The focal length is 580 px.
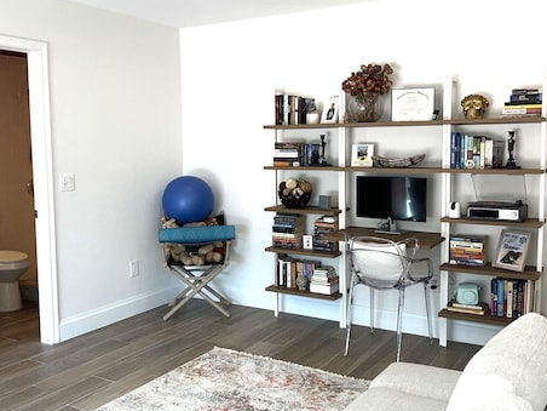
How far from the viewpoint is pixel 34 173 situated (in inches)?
164

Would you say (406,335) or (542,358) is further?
(406,335)

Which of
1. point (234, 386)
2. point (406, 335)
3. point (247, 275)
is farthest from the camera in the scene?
point (247, 275)

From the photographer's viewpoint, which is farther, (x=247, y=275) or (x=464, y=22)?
(x=247, y=275)

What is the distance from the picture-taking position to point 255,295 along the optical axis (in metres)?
5.20

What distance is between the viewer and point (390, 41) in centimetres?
435

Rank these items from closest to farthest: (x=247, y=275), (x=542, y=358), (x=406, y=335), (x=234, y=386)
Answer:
1. (x=542, y=358)
2. (x=234, y=386)
3. (x=406, y=335)
4. (x=247, y=275)

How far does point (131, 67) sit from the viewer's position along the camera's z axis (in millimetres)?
4816

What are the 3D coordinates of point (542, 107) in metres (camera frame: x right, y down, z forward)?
(1.71, -0.62, 3.65)

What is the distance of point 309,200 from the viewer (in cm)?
479

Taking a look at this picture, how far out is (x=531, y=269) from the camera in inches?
152

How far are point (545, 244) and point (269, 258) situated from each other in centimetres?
223

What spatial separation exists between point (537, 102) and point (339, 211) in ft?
5.26

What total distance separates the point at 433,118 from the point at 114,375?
2767 mm

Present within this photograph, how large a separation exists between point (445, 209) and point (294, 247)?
1.25 m

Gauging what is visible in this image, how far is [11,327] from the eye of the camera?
15.3 ft

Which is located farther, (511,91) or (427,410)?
(511,91)

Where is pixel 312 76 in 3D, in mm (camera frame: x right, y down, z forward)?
(325, -1061, 4739)

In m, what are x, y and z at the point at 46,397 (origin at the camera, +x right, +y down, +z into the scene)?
(-1.33, 1.12, 3.39)

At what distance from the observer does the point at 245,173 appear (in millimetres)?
5158

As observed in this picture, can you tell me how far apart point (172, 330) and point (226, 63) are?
2.35 m

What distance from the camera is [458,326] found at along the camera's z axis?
14.0ft

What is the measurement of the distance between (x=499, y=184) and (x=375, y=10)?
5.26ft
